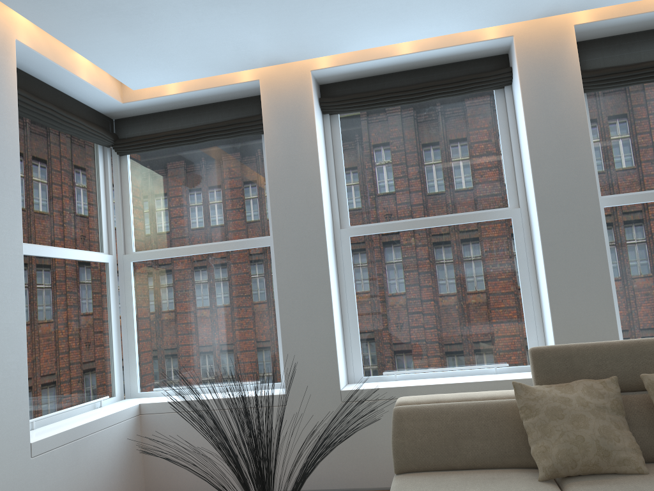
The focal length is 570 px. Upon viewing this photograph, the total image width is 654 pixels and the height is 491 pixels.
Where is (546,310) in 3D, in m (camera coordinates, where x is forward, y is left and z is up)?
(3.85, -1.49, -0.44)

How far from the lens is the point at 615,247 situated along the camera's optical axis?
157 inches

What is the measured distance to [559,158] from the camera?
3.80m

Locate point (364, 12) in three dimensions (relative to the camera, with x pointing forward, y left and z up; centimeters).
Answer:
(341, -23, 140)

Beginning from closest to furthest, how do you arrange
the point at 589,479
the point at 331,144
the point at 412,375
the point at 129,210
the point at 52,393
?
1. the point at 589,479
2. the point at 52,393
3. the point at 412,375
4. the point at 331,144
5. the point at 129,210

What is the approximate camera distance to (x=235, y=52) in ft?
12.4

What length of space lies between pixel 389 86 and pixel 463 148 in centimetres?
74

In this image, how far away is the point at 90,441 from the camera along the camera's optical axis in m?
3.61

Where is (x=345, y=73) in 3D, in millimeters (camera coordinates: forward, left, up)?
(4297, -138, 1301)

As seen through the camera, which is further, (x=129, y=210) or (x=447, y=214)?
(x=129, y=210)

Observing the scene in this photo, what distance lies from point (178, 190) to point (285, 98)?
123cm

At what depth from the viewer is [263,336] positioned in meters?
4.44

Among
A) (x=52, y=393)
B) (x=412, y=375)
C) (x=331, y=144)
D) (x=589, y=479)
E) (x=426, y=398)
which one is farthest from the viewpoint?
(x=331, y=144)

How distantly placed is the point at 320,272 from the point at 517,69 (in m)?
1.96

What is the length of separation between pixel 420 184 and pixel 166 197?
6.89 ft

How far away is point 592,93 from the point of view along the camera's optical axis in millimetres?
4146

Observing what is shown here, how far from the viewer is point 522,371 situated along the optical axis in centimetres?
403

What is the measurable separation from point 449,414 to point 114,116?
3565mm

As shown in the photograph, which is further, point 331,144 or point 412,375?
point 331,144

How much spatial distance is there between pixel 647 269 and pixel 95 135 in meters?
4.19

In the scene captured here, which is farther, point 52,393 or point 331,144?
point 331,144

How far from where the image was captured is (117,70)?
3.87 m

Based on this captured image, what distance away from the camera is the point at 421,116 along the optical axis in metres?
4.37
